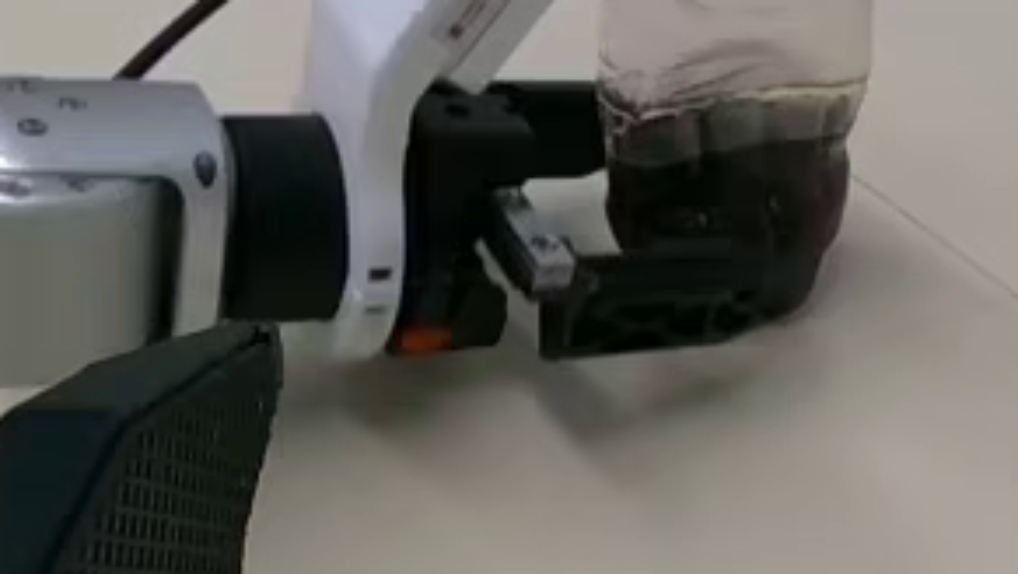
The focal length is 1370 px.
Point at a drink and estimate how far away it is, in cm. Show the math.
Location: (753, 173)
Opposite edges: (606, 203), (844, 203)
Apparent size = 844 - 606 = 238 px
Real size ≈ 6.2 cm
Depth = focal length × real size / apparent size = 1370 × 6.2 / 238 = 35.7 cm
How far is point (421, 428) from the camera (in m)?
0.33
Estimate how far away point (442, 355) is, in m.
0.34
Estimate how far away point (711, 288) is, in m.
0.33
